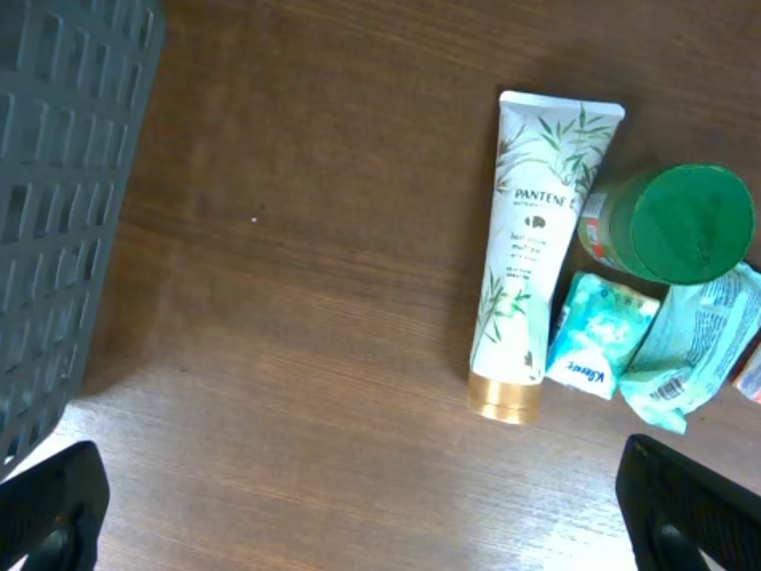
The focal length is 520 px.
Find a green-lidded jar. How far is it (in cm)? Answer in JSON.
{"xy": [669, 221], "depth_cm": 27.5}
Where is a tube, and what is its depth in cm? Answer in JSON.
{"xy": [558, 130], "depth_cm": 32.7}
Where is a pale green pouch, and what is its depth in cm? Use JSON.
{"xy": [710, 315], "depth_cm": 33.7}
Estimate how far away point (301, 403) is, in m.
0.39
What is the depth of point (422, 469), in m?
0.39
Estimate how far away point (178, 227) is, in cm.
37.3
